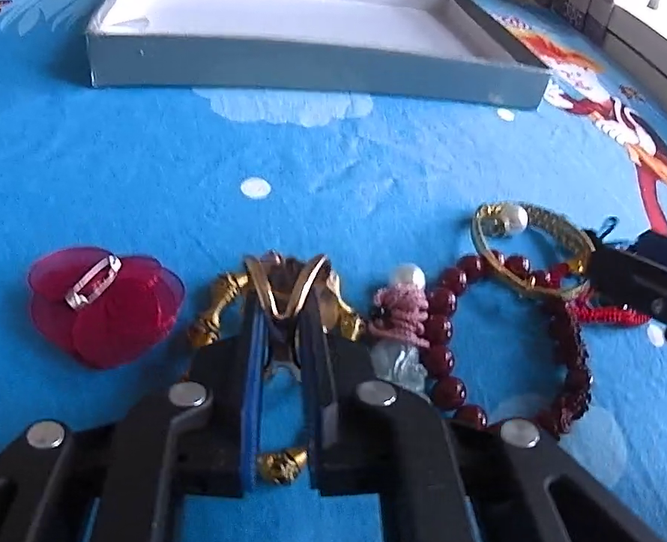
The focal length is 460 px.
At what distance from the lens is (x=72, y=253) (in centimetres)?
13.1

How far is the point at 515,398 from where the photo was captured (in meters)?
0.155

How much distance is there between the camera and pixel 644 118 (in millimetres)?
355

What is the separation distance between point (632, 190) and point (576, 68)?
0.201m

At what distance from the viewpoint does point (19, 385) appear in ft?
0.389

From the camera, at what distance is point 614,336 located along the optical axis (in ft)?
0.595

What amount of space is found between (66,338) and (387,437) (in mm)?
96

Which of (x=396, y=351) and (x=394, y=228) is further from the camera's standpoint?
(x=394, y=228)

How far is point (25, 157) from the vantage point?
17.5cm

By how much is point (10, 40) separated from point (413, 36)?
310mm

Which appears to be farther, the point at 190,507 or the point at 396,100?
the point at 396,100

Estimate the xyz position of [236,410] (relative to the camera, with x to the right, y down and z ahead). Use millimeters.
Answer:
(-16, 24, 75)

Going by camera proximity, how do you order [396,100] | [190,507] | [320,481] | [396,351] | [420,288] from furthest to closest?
[396,100] > [420,288] > [396,351] > [190,507] > [320,481]

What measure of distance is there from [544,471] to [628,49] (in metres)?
0.583

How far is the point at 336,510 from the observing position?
0.122 meters

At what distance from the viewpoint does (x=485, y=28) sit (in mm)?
336

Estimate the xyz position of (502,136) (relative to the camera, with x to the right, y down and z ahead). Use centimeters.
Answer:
(10.6, -7.9, 26.3)

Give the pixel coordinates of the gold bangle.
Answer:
(275,297)
